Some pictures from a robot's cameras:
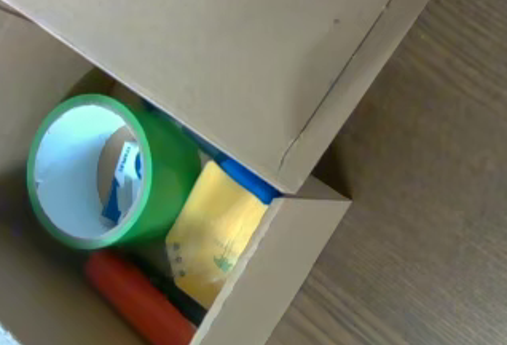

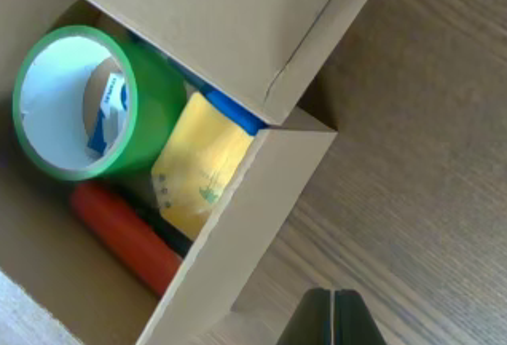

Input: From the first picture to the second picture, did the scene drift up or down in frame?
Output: up
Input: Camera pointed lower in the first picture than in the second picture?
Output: no
